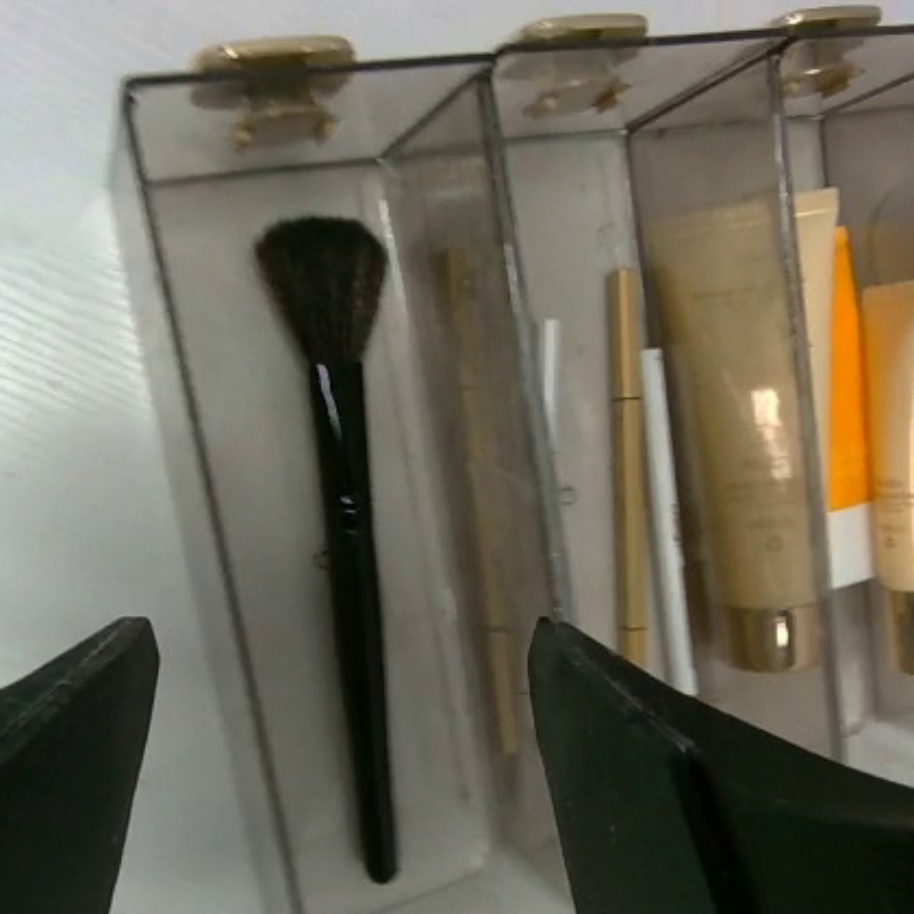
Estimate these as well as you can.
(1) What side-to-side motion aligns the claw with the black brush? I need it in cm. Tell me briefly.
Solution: Looks like 0.4cm to the left.
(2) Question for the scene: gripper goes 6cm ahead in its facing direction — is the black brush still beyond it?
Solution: Yes.
